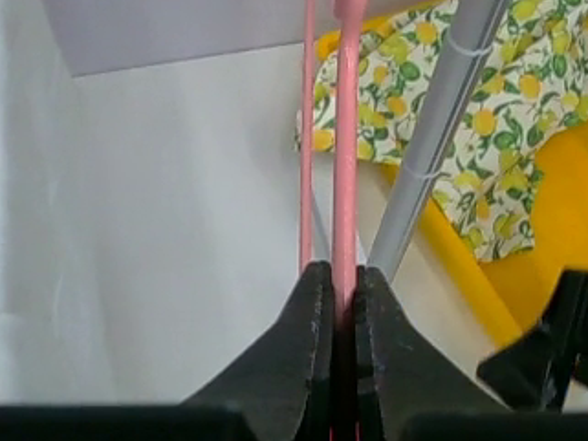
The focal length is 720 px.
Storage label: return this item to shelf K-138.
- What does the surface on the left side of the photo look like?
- A plain, pale whitish-grey surface
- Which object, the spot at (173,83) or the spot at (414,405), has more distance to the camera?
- The spot at (173,83).
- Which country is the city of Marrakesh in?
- Marrakesh is in Morocco.
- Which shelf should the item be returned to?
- The item should be returned to shelf K-138.
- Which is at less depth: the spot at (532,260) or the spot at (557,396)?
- The spot at (557,396).
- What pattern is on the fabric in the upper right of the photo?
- Yellow lemons and green leaves
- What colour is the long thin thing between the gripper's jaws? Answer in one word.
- Pink
